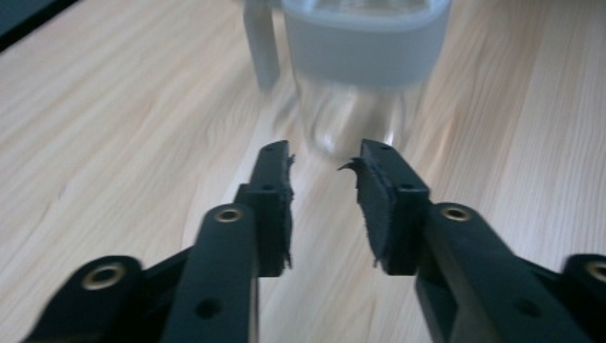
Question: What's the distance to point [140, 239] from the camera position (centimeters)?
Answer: 19.9 cm

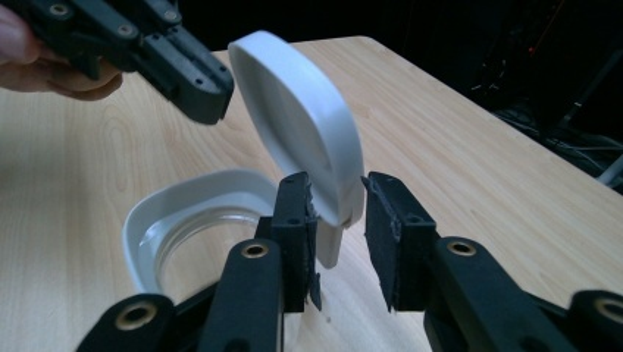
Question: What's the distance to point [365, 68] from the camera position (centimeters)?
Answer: 52.8 cm

